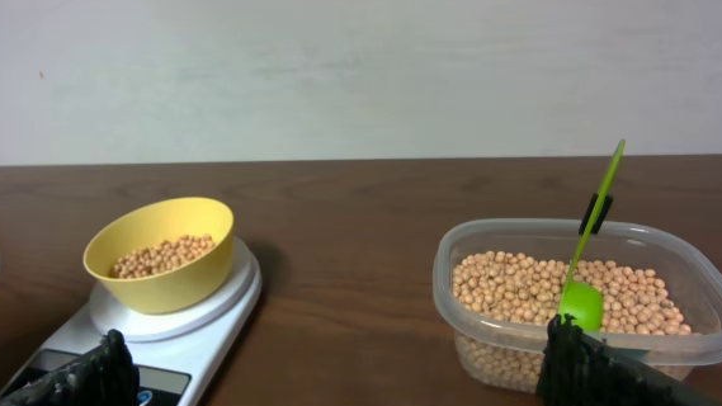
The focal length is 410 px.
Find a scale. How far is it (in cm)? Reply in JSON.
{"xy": [177, 341], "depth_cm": 31.1}
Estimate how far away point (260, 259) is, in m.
0.433
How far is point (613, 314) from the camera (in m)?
0.248
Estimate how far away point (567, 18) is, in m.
0.467
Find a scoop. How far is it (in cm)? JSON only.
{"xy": [583, 302], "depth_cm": 24.4}
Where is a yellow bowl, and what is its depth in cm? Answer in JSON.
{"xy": [163, 292], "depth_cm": 29.7}
